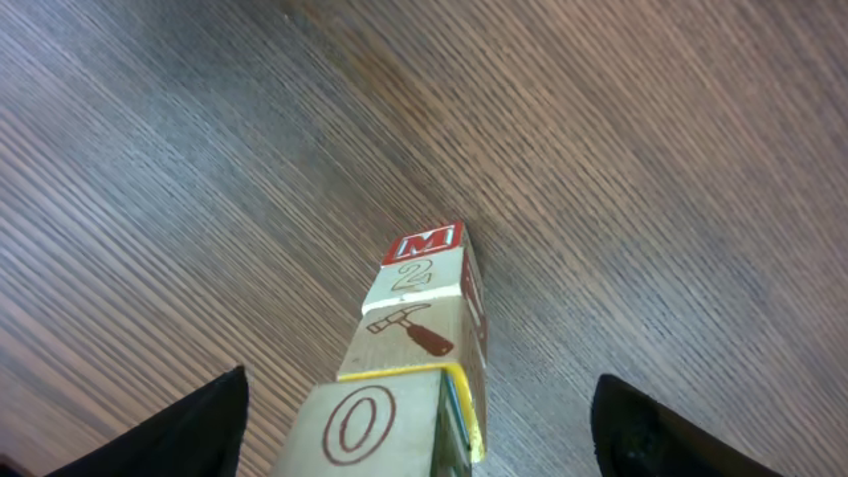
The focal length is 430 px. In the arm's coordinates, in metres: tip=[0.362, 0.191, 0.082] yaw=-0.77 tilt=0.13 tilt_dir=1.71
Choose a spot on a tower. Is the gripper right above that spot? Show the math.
Tower: at (414, 316)
Going straight down, the gripper lands at: (442, 245)
Gap right in the picture ≈ -0.003 m
Gap up in the picture ≈ 0.006 m, after correcting for the viewing angle (in raw pixels, the point is below the landing spot)
Picture right, in the arm's axes = (cos(yaw), sin(yaw)) = (cos(-0.77), sin(-0.77)) = (0.718, -0.696)
Picture up, in the arm's axes = (-sin(yaw), cos(yaw)) = (0.696, 0.718)
Move = gap right · picture right + gap up · picture up = -0.003 · (0.718, -0.696) + 0.006 · (0.696, 0.718) = (0.002, 0.006) m
Target = tip + move = (0.362, 0.191) + (0.002, 0.006) = (0.364, 0.197) m
Distance to move = √(0.002² + 0.006²) = 0.006 m
Lined up (within 0.02 m)? 0.006 < 0.02, so yes
